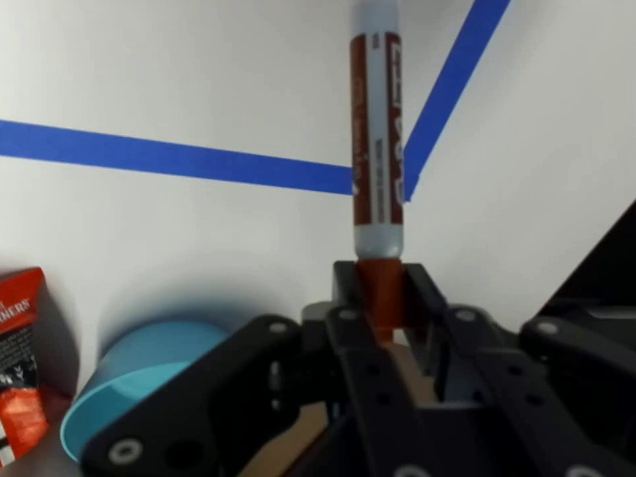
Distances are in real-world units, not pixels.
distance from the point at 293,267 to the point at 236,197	92 millimeters.
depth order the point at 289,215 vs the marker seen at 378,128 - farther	The point at 289,215.
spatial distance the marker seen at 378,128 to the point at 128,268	262 millimeters.
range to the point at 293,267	406 millimeters.
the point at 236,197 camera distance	341 millimeters.
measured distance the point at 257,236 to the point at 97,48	171 millimeters.
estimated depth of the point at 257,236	372 millimeters.
